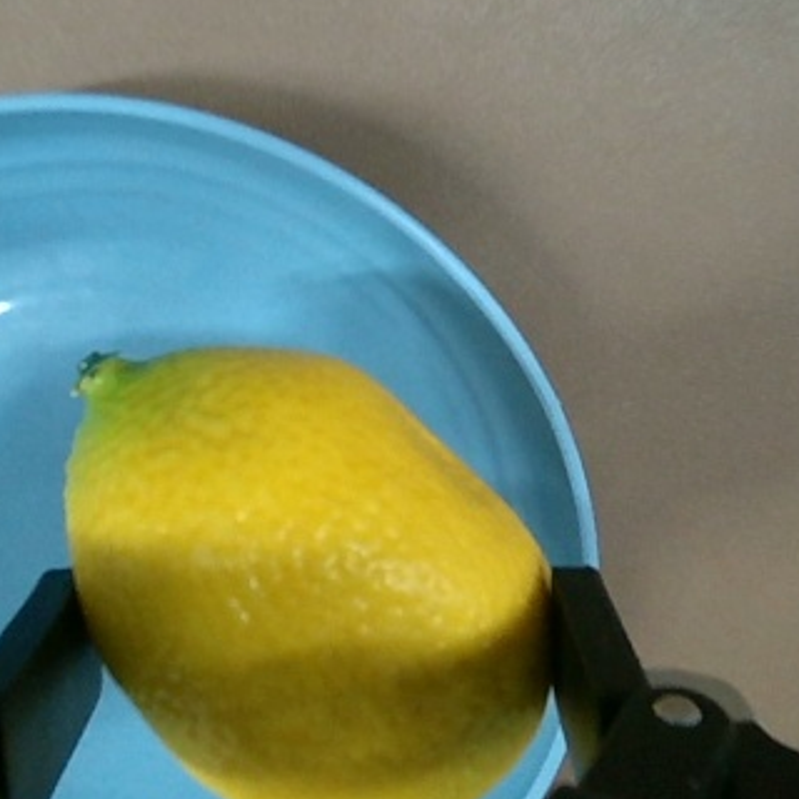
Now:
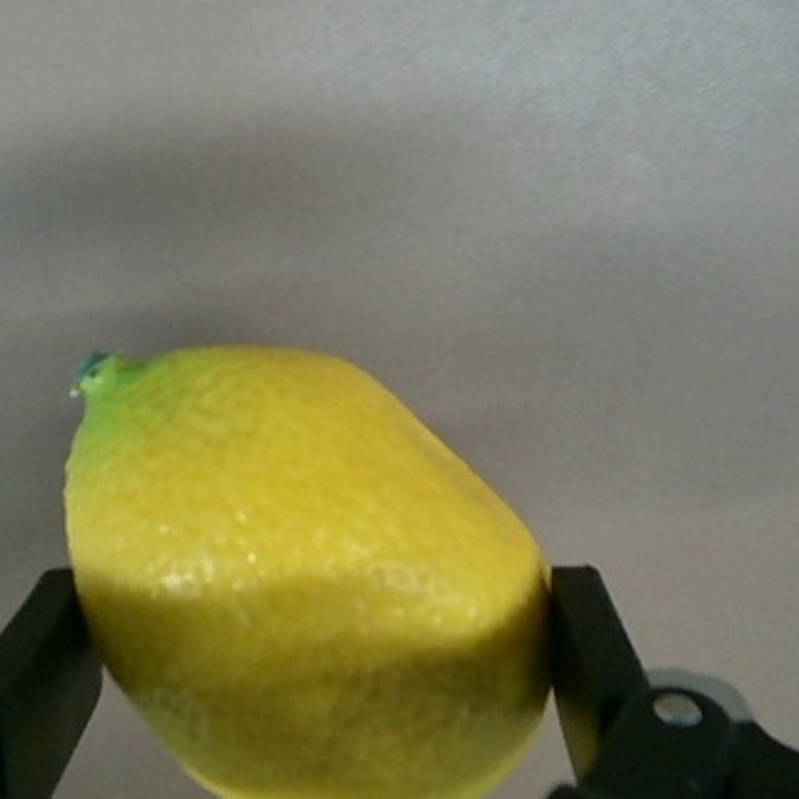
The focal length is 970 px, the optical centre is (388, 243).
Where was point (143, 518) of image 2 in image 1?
moved
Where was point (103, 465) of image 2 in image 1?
moved
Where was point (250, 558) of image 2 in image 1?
moved
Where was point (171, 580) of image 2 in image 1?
moved
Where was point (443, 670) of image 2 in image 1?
moved
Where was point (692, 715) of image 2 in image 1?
on the gripper
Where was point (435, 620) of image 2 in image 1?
moved
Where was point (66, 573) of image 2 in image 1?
on the gripper
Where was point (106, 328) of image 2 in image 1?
out of view
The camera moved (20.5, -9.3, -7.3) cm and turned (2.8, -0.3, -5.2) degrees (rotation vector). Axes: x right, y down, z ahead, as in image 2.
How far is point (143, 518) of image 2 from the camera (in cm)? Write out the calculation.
Same point in image 1: it moved, so can't triangulate
Depth by eye ≈ 13.2 cm
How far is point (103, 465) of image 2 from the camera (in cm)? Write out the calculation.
Same point in image 1: it moved, so can't triangulate
Depth by eye ≈ 14.1 cm
